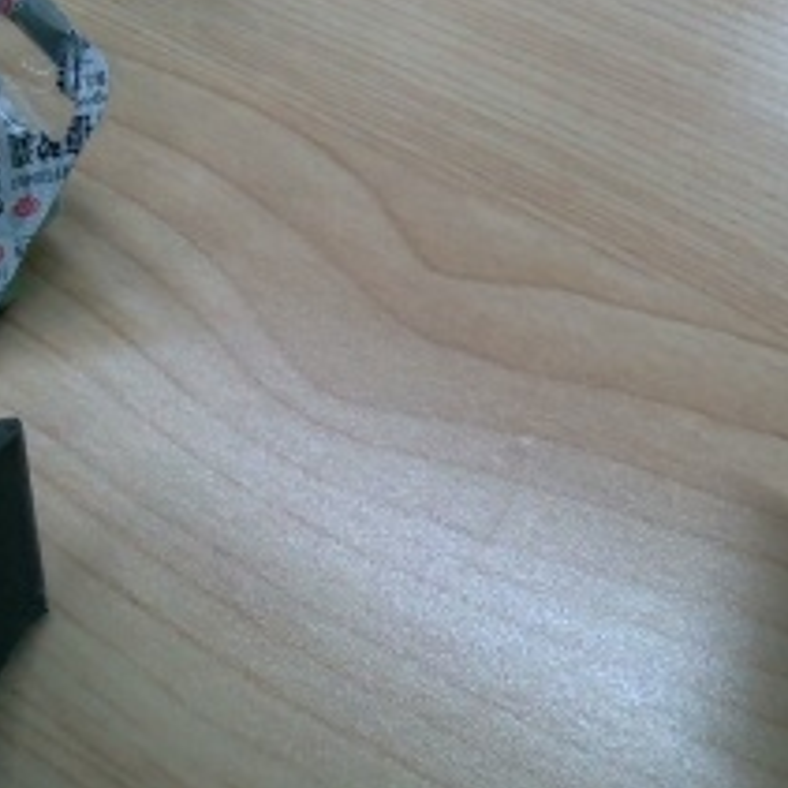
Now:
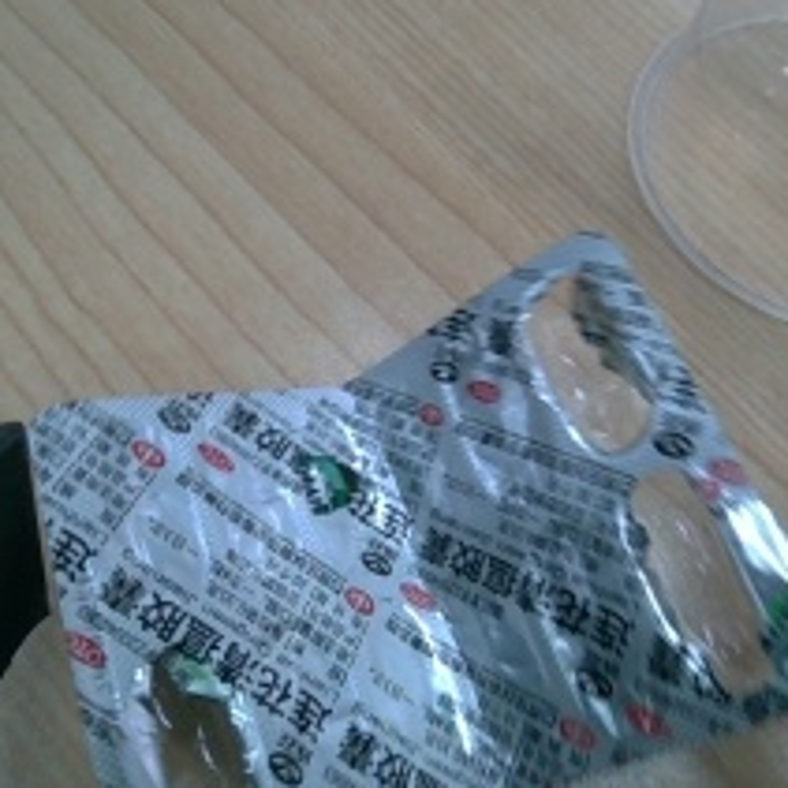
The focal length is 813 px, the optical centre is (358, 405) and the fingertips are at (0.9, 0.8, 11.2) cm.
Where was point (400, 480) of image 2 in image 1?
out of view
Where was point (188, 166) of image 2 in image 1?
out of view
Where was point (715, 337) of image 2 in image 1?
[147, 6]
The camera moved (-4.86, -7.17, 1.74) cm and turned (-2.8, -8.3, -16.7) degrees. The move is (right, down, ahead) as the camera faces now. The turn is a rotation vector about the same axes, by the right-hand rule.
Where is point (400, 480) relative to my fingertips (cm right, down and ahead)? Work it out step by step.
Match in image 1: out of view, so can't triangulate
Depth by eye: about 10.5 cm
Right of the camera = (x - centre x) * depth / focal length = (400 - 358) * 10.5 / 813 = 0.5 cm
Down from the camera = (y - centre y) * depth / focal length = (480 - 405) * 10.5 / 813 = 1.0 cm
Offset = (right, down, depth) - fingertips = (0.5, 1.0, 10.5) - (0.9, 0.8, 11.2) = (-0.4, 0.2, -0.7) cm
Is that point where the fingertips would close? yes
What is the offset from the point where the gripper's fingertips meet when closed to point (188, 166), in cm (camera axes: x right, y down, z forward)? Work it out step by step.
Match in image 1: out of view, so can't triangulate
Depth by eye: about 13.9 cm
Right of the camera = (x - centre x) * depth / focal length = (188 - 358) * 13.9 / 813 = -2.9 cm
Down from the camera = (y - centre y) * depth / focal length = (166 - 405) * 13.9 / 813 = -4.1 cm
Offset = (right, down, depth) - fingertips = (-2.9, -4.1, 13.9) - (0.9, 0.8, 11.2) = (-3.8, -4.9, 2.7) cm
Is that point where the fingertips would close? no
